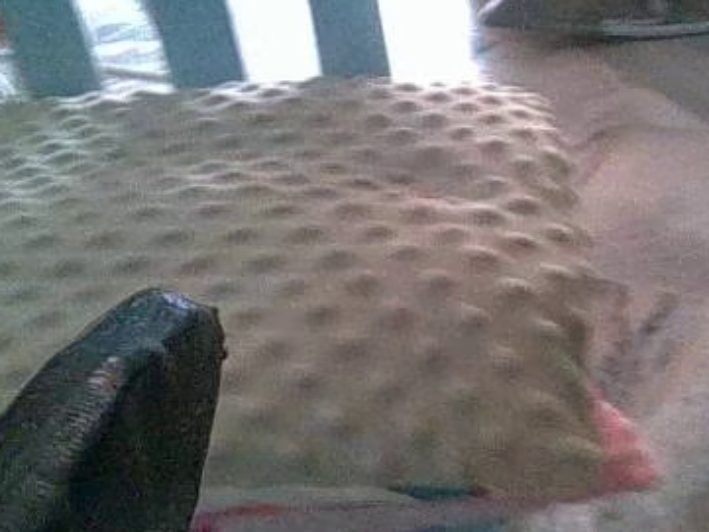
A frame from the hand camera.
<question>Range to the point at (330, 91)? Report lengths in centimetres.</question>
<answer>The point at (330, 91) sits about 39.7 centimetres away.</answer>
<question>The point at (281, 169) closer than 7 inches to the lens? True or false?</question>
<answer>False.</answer>
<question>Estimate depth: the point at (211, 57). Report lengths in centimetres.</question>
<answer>About 46.8 centimetres.</answer>
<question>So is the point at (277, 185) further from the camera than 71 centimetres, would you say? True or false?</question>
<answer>False.</answer>
